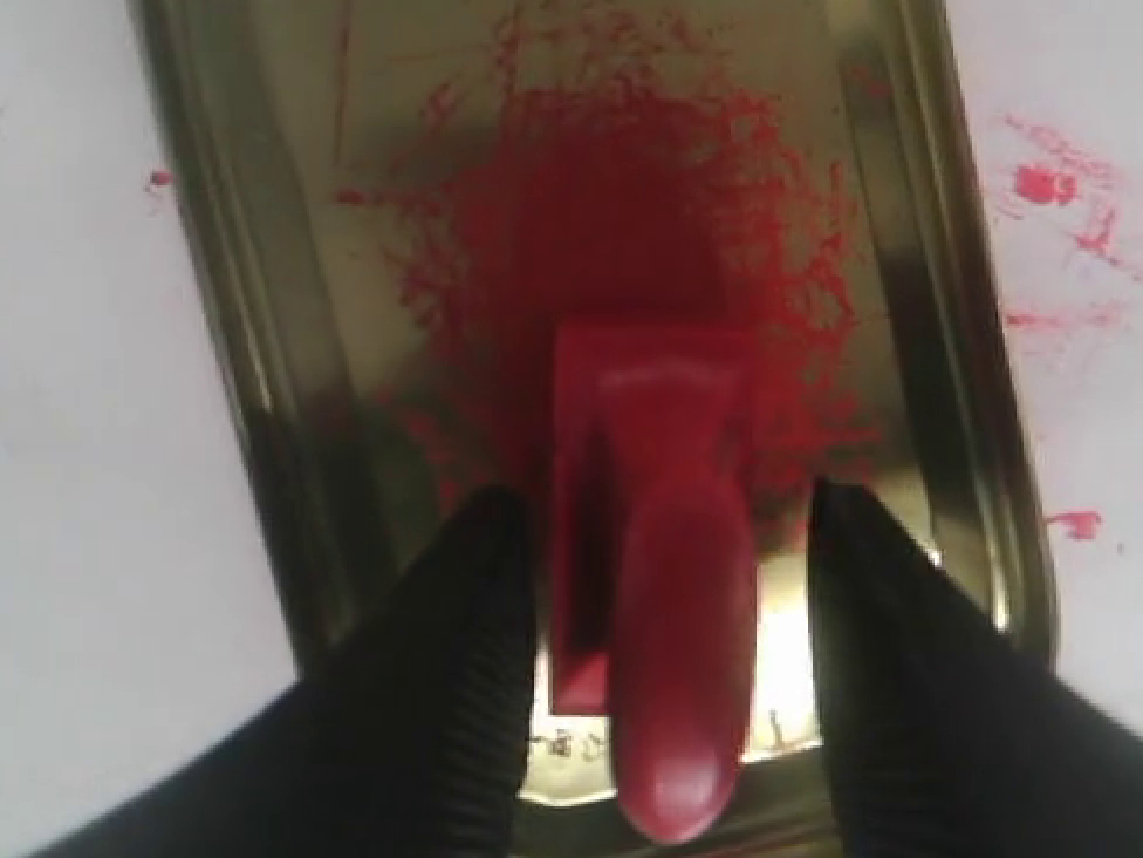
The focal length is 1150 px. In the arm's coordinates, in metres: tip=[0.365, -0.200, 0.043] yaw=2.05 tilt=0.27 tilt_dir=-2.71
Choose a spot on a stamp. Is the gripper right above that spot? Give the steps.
Stamp: at (656, 573)
Where the gripper would land: (668, 569)
Error right in the image ≈ -0.002 m
Error up in the image ≈ 0.008 m
Image right, in the arm's axes = (cos(yaw), sin(yaw)) = (cos(2.05), sin(2.05)) = (-0.461, 0.887)
Image up, in the arm's axes = (-sin(yaw), cos(yaw)) = (-0.887, -0.461)
Move = error right * image right + error up * image up = -0.002 * (-0.461, 0.887) + 0.008 * (-0.887, -0.461) = (-0.006, -0.005) m
Target = tip + move = (0.365, -0.200) + (-0.006, -0.005) = (0.359, -0.205) m
Length of the move = sqrt((-0.006)^2 + (-0.005)^2) = 0.008 m
Lined up (within 0.02 m)? 0.008 < 0.02, so yes
